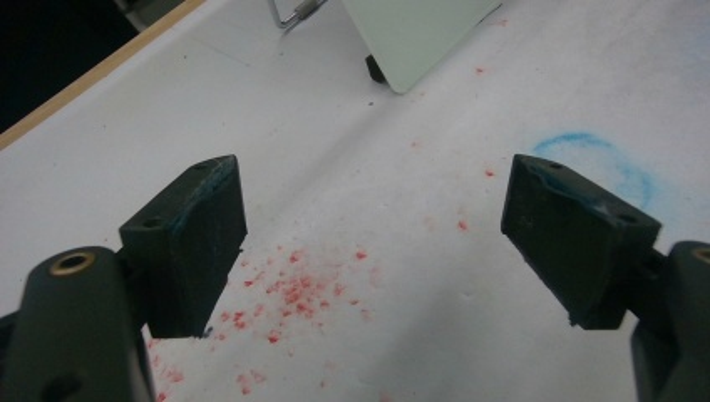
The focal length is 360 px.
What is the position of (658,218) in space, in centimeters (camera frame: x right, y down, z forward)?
(11.3, 0.6, 13.5)

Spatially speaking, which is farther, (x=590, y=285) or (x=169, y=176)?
(x=169, y=176)

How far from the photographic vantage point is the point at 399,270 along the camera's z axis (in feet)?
0.51

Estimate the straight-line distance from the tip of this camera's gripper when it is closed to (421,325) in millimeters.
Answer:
65

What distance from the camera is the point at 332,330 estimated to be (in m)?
0.15

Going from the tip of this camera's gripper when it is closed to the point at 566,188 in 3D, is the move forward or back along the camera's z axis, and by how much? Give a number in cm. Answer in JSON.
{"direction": "back", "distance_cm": 2.4}

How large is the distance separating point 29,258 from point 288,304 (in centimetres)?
19.2

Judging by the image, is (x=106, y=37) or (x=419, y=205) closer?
(x=419, y=205)

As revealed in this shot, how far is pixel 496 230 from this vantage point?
151mm

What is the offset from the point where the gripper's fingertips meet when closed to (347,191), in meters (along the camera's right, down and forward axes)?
(-0.009, 0.000, 0.078)

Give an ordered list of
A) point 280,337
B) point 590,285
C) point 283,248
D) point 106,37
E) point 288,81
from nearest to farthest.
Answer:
point 590,285
point 280,337
point 283,248
point 288,81
point 106,37

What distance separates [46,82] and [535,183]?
62.48 inches

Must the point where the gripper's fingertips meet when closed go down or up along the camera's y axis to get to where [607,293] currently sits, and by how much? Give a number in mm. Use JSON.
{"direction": "down", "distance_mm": 24}

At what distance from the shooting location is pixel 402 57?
0.20m

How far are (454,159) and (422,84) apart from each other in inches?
2.36

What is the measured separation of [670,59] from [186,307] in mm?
226

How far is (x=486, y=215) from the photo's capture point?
15.6cm

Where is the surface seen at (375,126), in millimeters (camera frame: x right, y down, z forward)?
(12, -42, 204)

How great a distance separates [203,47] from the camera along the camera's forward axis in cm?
32.0

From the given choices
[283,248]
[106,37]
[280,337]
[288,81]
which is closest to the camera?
[280,337]

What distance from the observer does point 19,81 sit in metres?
1.15

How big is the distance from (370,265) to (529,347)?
0.07 metres

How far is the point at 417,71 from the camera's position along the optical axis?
21.2 cm

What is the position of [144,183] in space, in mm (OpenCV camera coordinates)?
(-139, -12, 239)

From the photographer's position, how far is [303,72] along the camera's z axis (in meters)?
0.25

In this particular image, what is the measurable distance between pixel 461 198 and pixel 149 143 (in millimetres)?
224

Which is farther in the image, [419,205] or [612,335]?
[419,205]
